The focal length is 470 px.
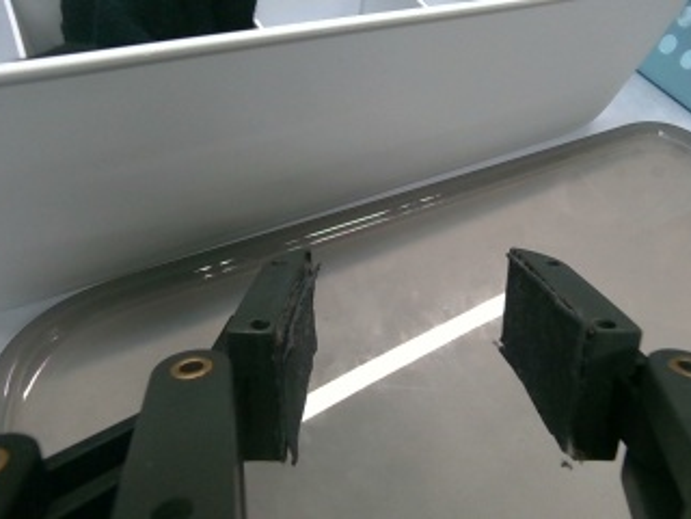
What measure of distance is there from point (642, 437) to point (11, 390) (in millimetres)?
141

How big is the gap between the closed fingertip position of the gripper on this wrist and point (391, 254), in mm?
55

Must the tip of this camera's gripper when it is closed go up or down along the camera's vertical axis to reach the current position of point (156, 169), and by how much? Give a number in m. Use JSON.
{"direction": "up", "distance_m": 0.028}

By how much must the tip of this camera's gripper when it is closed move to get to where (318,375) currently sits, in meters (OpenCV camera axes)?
(-0.022, 0.027, 0.025)

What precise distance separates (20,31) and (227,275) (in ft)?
0.279

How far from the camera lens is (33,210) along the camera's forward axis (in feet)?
0.354

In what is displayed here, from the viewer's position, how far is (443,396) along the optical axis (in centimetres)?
13.8

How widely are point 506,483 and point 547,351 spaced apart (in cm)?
6.5

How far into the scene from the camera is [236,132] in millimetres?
117

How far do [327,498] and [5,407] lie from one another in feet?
0.277

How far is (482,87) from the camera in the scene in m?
0.152

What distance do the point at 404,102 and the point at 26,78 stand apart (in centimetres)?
9.4

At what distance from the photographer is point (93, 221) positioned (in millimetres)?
120

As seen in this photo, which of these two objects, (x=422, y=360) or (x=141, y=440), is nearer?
(x=141, y=440)

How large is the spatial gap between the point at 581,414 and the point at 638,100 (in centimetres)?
24.9

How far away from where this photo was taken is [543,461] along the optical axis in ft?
0.429

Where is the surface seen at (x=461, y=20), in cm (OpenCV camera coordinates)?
(3.1, -6.3, 12.2)

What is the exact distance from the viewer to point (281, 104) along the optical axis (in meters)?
0.116

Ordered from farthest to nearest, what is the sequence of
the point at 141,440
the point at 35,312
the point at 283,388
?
the point at 35,312, the point at 283,388, the point at 141,440

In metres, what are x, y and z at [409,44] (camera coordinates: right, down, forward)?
(0.017, -0.056, 0.120)

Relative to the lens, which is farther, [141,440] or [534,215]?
[534,215]

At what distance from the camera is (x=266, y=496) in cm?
11.7

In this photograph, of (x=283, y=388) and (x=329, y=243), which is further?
(x=329, y=243)

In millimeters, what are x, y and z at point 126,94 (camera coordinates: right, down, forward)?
(-44, -33, 95)

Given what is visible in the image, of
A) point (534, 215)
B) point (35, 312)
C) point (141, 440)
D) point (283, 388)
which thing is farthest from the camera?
point (534, 215)

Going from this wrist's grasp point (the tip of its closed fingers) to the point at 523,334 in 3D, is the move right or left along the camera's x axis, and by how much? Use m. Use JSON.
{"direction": "right", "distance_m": 0.021}

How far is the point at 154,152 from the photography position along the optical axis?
0.110 meters
